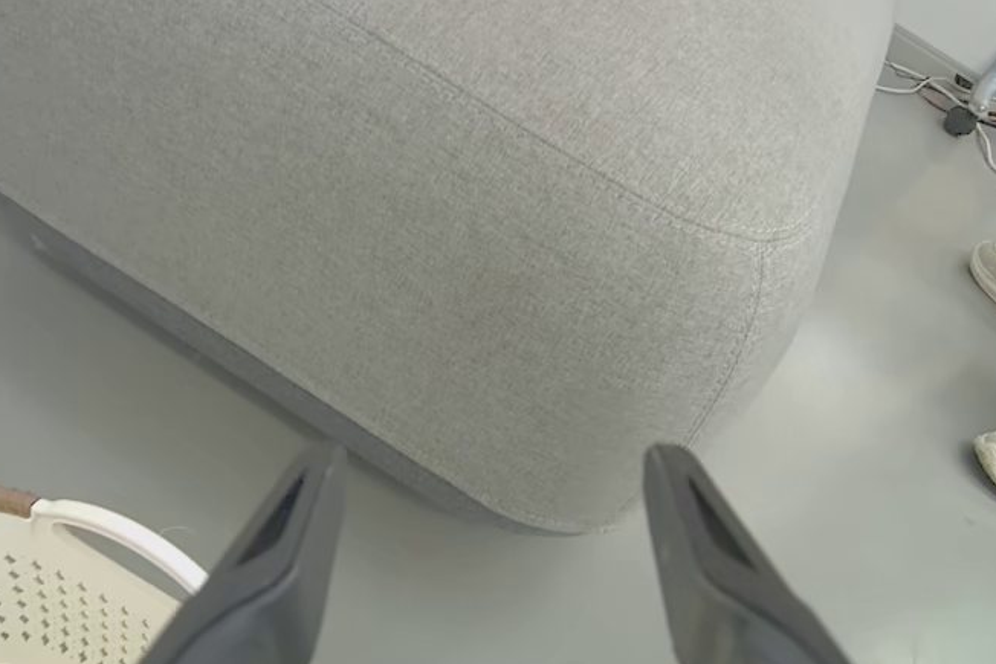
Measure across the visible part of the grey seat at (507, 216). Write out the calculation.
Physical span ≈ 44.6 cm
Endpoints: (23, 216), (833, 216)
Span in pixels = 833 − 23 = 810 px
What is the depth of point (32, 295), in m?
0.513
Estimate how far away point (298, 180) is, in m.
0.341
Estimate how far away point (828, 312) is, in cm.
81.3
